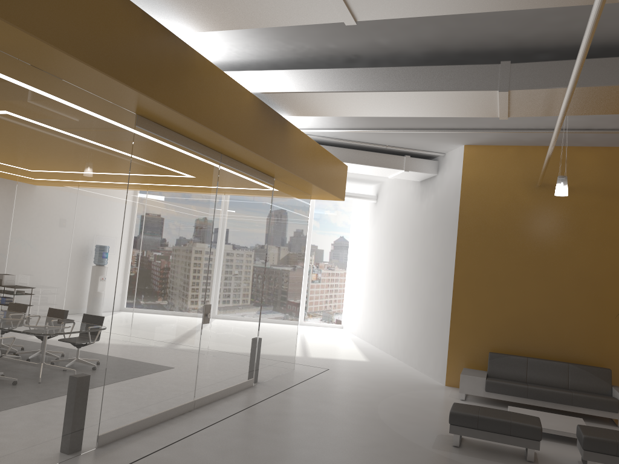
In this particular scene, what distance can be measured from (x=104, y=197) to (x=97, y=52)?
55.6 inches

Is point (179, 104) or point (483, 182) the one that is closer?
point (179, 104)

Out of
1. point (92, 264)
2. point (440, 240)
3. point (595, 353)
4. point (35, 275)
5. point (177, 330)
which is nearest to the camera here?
point (35, 275)

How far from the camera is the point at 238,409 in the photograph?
22.9 feet

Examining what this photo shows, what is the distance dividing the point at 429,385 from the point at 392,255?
14.5 ft

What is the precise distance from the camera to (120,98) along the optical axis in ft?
15.9

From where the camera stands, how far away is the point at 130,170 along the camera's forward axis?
211 inches

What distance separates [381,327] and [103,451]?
9511 millimetres

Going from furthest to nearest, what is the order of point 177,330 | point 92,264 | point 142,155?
point 177,330 → point 142,155 → point 92,264

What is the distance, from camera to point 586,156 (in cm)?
939

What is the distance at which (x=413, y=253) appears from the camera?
1212 centimetres

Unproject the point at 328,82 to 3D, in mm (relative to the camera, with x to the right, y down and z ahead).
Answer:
(229, -1799, 6445)

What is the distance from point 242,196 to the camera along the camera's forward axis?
7599 millimetres

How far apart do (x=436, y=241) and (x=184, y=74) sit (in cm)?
706

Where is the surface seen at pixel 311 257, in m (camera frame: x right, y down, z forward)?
(0.05, 0.83, 17.71)

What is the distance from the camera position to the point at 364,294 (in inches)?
615

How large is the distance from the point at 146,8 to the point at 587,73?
4.37 m

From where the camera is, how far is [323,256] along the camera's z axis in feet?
58.4

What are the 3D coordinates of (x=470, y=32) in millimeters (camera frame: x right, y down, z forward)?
(1668, -2062, 5551)

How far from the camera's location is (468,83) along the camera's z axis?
587cm

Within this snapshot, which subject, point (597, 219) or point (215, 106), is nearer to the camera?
point (215, 106)

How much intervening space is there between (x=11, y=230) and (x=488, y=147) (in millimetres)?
8270

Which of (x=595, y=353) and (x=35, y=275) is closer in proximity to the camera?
(x=35, y=275)
